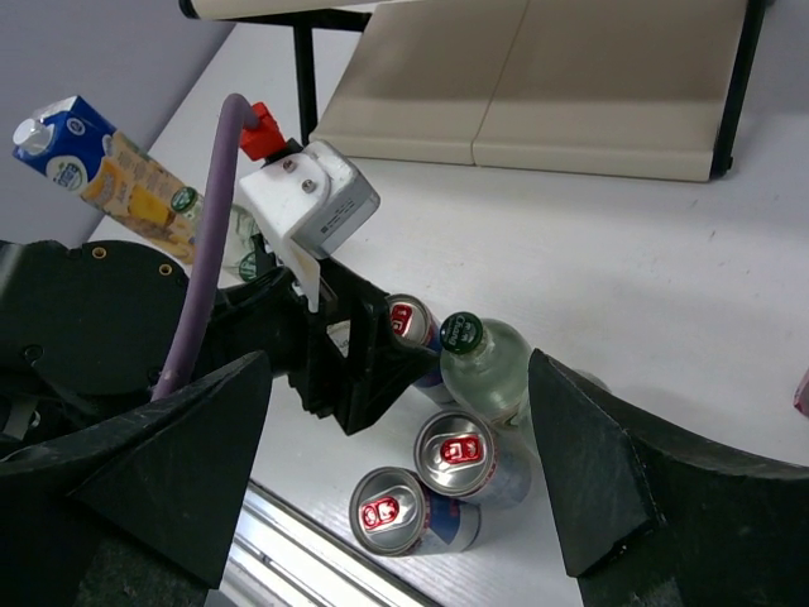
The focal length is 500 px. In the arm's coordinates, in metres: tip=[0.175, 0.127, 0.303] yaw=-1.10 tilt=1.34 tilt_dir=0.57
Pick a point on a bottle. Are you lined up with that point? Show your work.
Bottle: pixel (484, 357)
Spot straight below the gripper: (552, 472)
Error right in the image ~ -0.011 m
Error up in the image ~ 0.051 m
Image right, in the arm's axes = (cos(yaw), sin(yaw)) = (cos(-1.10), sin(-1.10)) = (0.454, -0.891)
Image up, in the arm's axes = (-sin(yaw), cos(yaw)) = (0.891, 0.454)
Move = error right * image right + error up * image up = -0.011 * (0.454, -0.891) + 0.051 * (0.891, 0.454) = (0.040, 0.033) m
New position = tip + move = (0.175, 0.127) + (0.040, 0.033) = (0.215, 0.160) m
Distance to move = sqrt(0.040**2 + 0.033**2) = 0.052 m
Lined up (within 0.02 m)? 0.052 >= 0.02, so no
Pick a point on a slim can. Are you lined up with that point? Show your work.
Slim can: pixel (400, 517)
Spot straight below the gripper: (552, 472)
Error right in the image ~ -0.073 m
Error up in the image ~ -0.038 m
Image right, in the arm's axes = (cos(yaw), sin(yaw)) = (cos(-1.10), sin(-1.10)) = (0.454, -0.891)
Image up, in the arm's axes = (-sin(yaw), cos(yaw)) = (0.891, 0.454)
Move = error right * image right + error up * image up = -0.073 * (0.454, -0.891) + (-0.038) * (0.891, 0.454) = (-0.067, 0.048) m
New position = tip + move = (0.175, 0.127) + (-0.067, 0.048) = (0.108, 0.175) m
Distance to move = sqrt((-0.067)**2 + 0.048**2) = 0.082 m
Lined up (within 0.02 m)? 0.082 >= 0.02, so no
